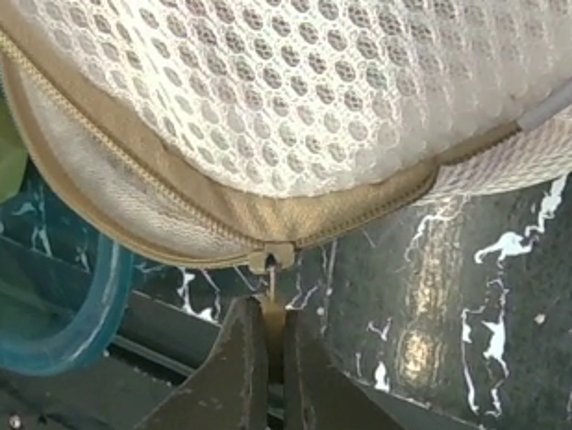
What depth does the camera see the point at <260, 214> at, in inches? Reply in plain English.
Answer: The point at <260, 214> has a depth from the camera of 5.1 in.
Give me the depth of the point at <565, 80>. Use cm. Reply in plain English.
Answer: The estimated depth of the point at <565, 80> from the camera is 12.0 cm.
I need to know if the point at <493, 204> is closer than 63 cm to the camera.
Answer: yes
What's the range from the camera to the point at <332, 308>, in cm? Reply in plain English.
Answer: From the viewpoint of this photo, the point at <332, 308> is 32.7 cm away.
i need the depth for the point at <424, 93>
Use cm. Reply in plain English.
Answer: The depth of the point at <424, 93> is 11.9 cm.
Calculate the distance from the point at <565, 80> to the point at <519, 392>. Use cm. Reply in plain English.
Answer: Measured in 3D, the distance from the point at <565, 80> to the point at <519, 392> is 19.3 cm.
